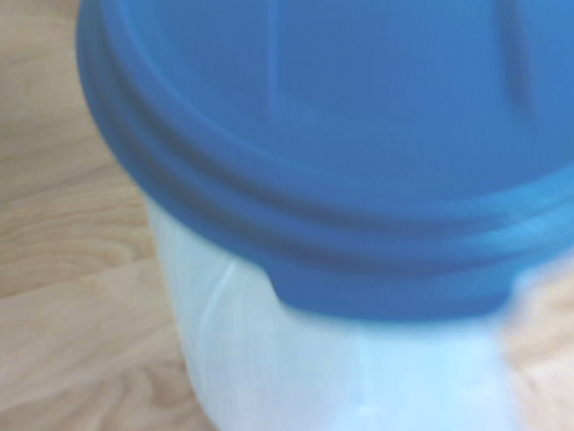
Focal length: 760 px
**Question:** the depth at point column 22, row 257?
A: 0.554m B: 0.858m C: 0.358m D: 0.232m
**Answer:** C

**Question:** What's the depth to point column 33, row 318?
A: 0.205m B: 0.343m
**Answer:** B

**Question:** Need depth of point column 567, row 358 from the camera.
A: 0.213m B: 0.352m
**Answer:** B

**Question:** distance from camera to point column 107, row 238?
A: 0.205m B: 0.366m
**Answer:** B

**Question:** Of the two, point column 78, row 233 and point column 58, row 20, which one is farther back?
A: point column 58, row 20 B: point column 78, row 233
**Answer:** A

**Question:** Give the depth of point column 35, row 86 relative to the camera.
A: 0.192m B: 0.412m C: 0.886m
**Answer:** B

